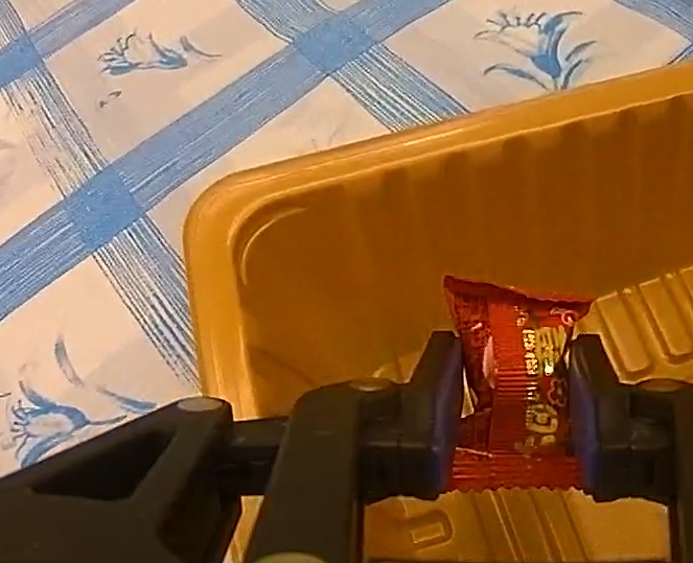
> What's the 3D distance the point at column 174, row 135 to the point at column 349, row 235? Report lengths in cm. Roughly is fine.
13
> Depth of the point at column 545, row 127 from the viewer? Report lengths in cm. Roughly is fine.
19
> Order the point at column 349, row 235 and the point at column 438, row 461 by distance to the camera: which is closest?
point at column 438, row 461
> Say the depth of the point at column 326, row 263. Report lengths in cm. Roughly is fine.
20
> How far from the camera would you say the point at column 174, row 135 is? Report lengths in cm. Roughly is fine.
30
